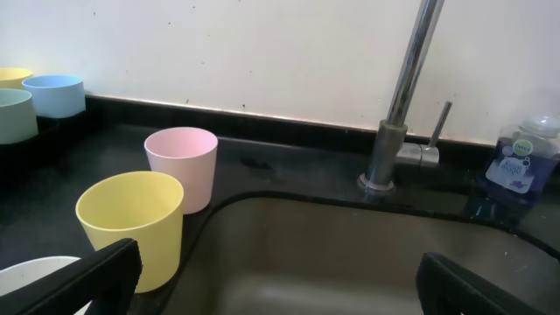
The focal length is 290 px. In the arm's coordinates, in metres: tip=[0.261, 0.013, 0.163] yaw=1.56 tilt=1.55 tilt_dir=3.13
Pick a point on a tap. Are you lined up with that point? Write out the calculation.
Tap: pixel (398, 114)
Spot straight below the gripper: below the image
Offset right in the image ≈ 0.156 m
Offset up in the image ≈ 0.292 m
Image right, in the arm's axes = (cos(yaw), sin(yaw)) = (cos(1.56), sin(1.56)) = (0.011, 1.000)
Image up, in the arm's axes = (-sin(yaw), cos(yaw)) = (-1.000, 0.011)
Move = offset right × image right + offset up × image up = 0.156 × (0.011, 1.000) + 0.292 × (-1.000, 0.011) = (-0.290, 0.159) m
Target = tip + move = (0.261, 0.013) + (-0.290, 0.159) = (-0.029, 0.172) m
Length of the move = √((-0.290)² + 0.159²) = 0.331 m
Lined up (within 0.02 m)? 0.331 ≥ 0.02, so no
